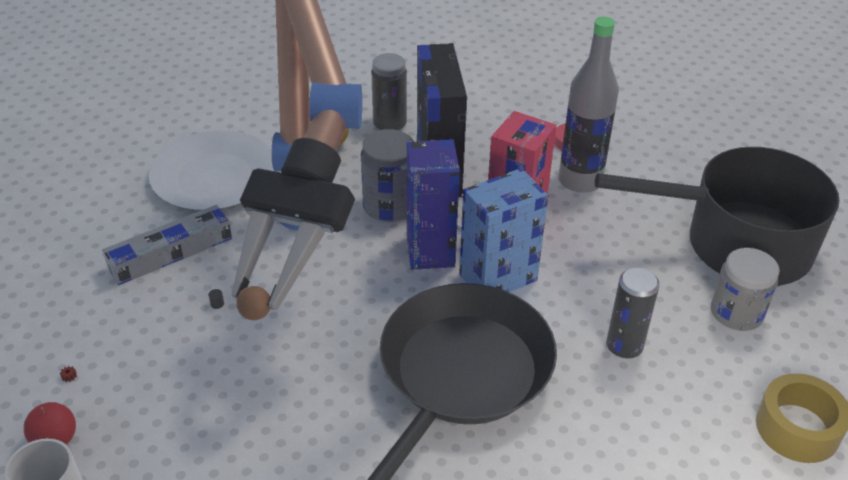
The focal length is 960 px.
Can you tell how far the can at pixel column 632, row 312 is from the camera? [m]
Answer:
1.27m.
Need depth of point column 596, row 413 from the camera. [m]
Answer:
1.27m.
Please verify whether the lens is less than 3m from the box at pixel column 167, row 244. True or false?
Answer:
True.
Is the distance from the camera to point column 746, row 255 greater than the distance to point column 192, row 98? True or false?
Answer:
False.
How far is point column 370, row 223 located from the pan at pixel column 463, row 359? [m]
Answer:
0.32m.
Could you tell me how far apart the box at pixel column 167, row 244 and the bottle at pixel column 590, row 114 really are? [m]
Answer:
0.68m.
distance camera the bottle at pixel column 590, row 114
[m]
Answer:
1.50m.
